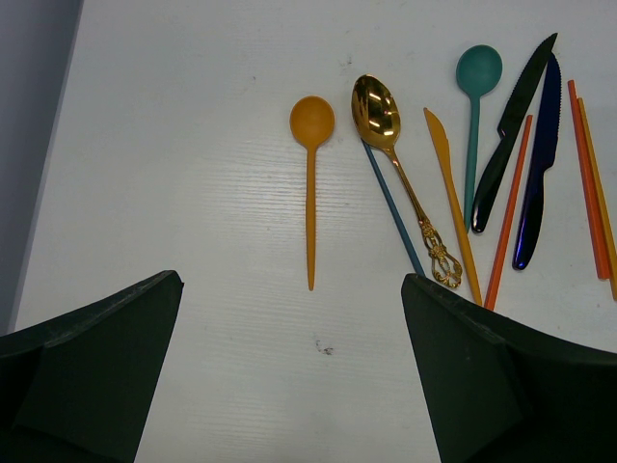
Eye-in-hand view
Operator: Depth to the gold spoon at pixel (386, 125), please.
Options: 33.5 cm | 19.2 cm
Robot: 33.5 cm
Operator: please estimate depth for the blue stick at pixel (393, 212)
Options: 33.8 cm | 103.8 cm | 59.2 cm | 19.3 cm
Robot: 33.8 cm
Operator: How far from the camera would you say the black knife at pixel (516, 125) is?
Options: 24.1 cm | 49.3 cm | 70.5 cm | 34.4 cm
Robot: 34.4 cm
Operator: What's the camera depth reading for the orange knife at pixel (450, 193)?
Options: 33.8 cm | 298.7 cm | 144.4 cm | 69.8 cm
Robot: 33.8 cm
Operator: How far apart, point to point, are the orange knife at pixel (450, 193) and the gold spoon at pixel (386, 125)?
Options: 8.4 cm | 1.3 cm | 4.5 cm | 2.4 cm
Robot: 8.4 cm
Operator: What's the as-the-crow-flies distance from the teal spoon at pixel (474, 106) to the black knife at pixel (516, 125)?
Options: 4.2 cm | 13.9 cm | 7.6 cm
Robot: 4.2 cm
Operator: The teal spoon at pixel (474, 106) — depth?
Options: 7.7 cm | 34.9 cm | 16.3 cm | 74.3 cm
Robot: 34.9 cm
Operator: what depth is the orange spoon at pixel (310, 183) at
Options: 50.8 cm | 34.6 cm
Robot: 34.6 cm
